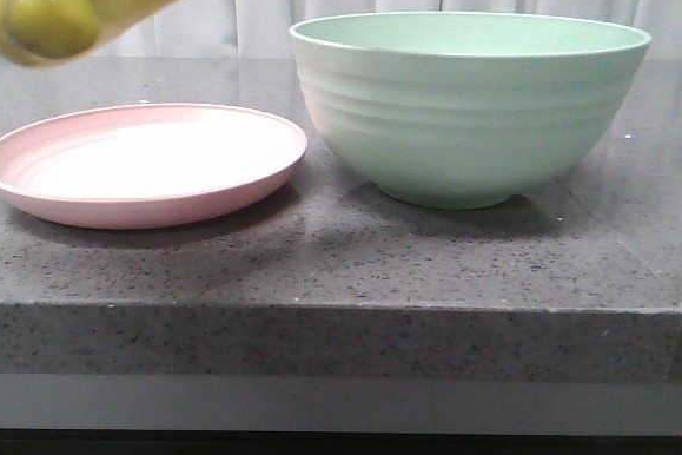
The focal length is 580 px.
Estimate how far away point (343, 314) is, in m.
0.251
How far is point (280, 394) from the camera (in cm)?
29.4
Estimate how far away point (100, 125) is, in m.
0.439
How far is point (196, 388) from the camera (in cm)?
29.3
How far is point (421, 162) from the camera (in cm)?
28.8
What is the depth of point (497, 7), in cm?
81.7
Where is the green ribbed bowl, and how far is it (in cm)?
(437, 109), 26.7 cm
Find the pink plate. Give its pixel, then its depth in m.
(66, 167), 0.400 m
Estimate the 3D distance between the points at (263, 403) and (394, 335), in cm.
8.5
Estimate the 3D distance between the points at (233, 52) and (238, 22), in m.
0.042
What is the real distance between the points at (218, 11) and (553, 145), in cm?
64.0
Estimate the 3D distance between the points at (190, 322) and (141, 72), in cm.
68.2
